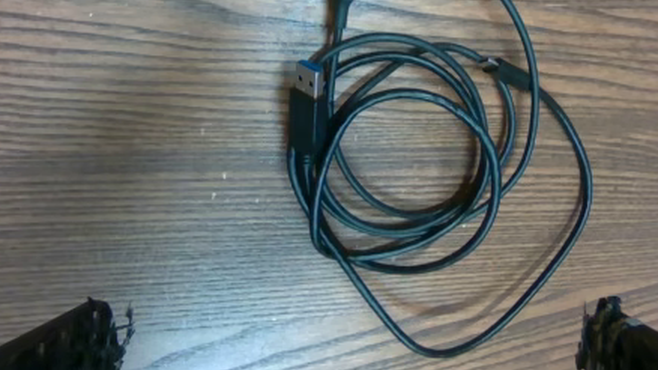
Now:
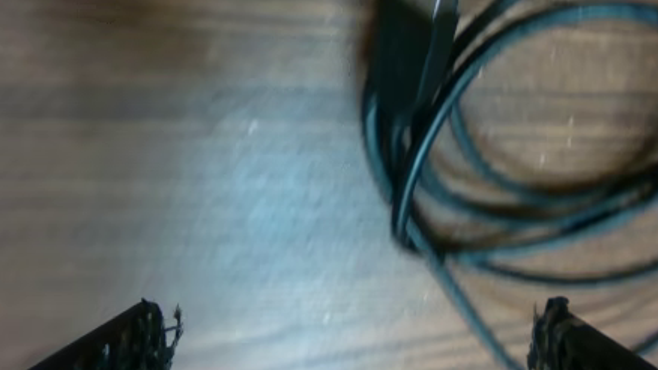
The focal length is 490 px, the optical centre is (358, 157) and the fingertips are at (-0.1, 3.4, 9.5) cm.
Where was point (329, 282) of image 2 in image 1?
[274, 288]
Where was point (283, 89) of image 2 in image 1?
[243, 151]
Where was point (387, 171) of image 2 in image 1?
[304, 197]
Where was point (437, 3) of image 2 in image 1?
[316, 91]
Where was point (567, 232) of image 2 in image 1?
[425, 238]
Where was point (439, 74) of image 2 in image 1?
[324, 129]
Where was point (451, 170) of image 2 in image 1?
[349, 200]
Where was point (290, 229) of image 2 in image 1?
[247, 246]
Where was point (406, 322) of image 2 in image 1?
[331, 320]
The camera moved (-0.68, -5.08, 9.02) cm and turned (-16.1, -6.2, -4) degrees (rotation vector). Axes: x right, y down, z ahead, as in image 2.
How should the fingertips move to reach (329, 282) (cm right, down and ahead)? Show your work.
Match in image 1: (274, 288)
Lens distortion: small
Corrected for the turn = (274, 288) rotated by (16.1, 6.2, 4) degrees = (326, 143)
Parallax in y = 143 − 282 = -139 px
Pixels from centre = 143 − 157 = -14 px
Depth = (focal length × move down − pixels from centre × move ahead) / parallax = (490 × (-5.08) − (-14) × 9.02) / (-139) = (-2489.2 − (-126.28)) / (-139) = -2362.92 / (-139) = 17.0 cm
Right of the camera = (x − centre x) × depth / focal length = (329 − 358) × 17.0 / 490 = -1.0 cm
Down from the camera = (y − centre y) × depth / focal length = (282 − 157) × 17.0 / 490 = 4.3 cm
From the fingertips = (right, down, depth) − fingertips = (-1.0, 4.3, 17.0) − (-0.1, 3.4, 9.5) = (-0.9, 0.9, 7.5) cm
Between the fingers? no
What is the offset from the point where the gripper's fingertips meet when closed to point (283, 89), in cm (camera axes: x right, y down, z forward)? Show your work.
Match in image 1: (243, 151)
Lens distortion: small
Corrected for the turn = (243, 151) rotated by (16.1, 6.2, 4) degrees = (300, 4)
Parallax in y = 4 − 89 = -85 px
Pixels from centre = 4 − 157 = -153 px
Depth = (focal length × move down − pixels from centre × move ahead) / parallax = (490 × (-5.08) − (-153) × 9.02) / (-85) = (-2489.2 − (-1380.06)) / (-85) = -1109.14 / (-85) = 13.0 cm
Right of the camera = (x − centre x) × depth / focal length = (283 − 358) × 13.0 / 490 = -2.0 cm
Down from the camera = (y − centre y) × depth / focal length = (89 − 157) × 13.0 / 490 = -1.8 cm
From the fingertips = (right, down, depth) − fingertips = (-2.0, -1.8, 13.0) − (-0.1, 3.4, 9.5) = (-1.9, -5.2, 3.5) cm
Between the fingers? no
